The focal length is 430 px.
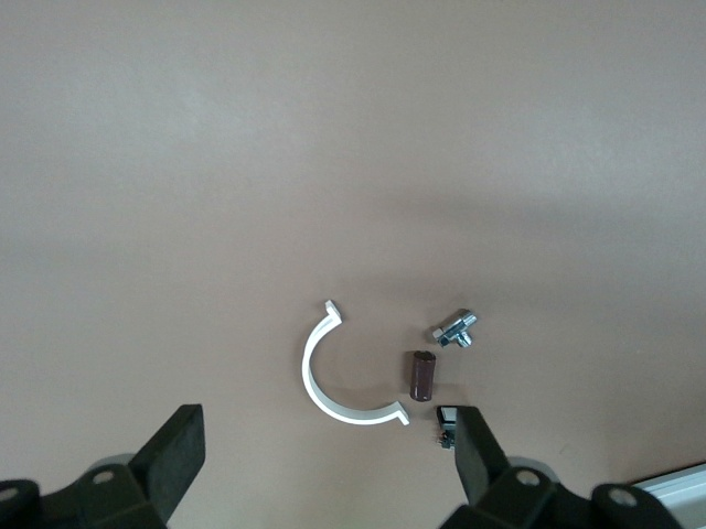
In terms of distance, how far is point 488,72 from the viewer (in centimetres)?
49.4

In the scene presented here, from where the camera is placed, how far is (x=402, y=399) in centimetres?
59.3

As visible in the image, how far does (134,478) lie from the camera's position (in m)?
0.104

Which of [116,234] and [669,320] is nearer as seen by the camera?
[116,234]

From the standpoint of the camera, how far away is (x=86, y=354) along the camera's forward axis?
560 mm

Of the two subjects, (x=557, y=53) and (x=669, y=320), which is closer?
(x=557, y=53)

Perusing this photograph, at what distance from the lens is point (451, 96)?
0.499 meters

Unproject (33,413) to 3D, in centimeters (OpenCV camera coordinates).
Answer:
(-44.0, 19.7, 57.8)

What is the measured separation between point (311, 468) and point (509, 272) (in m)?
0.392

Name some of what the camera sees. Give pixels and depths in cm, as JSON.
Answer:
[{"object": "white curved clip", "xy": [319, 395], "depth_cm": 57.5}]

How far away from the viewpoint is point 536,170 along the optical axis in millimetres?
524

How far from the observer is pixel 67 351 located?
1.830ft

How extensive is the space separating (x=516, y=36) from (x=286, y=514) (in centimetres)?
71.0

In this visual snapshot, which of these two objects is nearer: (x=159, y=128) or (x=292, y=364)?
(x=159, y=128)

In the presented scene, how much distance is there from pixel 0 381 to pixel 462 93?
0.699 metres

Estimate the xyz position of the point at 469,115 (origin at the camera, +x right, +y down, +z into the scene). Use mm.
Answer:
(134, -183, 505)

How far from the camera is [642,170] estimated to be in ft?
1.733

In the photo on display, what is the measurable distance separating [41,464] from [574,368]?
75.9 cm
